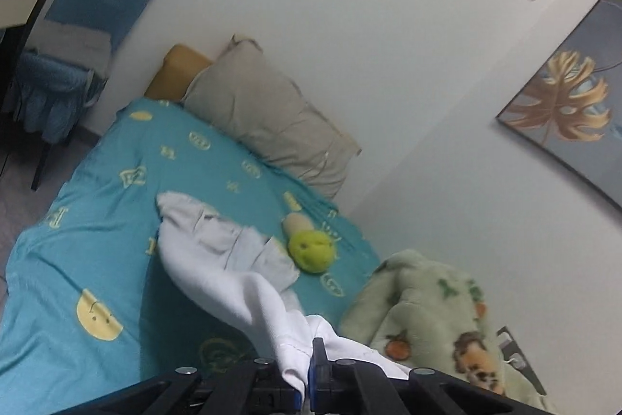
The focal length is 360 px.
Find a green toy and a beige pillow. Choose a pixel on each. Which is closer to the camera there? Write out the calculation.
Green toy: at (310, 247), depth ≈ 90.9 cm
Beige pillow: at (241, 95), depth ≈ 111.5 cm
Depths: 90.9 < 111.5
Closer: green toy
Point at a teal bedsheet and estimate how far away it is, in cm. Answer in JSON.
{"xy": [95, 318], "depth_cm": 40.1}
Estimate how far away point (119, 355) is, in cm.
39.2
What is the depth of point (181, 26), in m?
1.06
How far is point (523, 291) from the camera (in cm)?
94.8
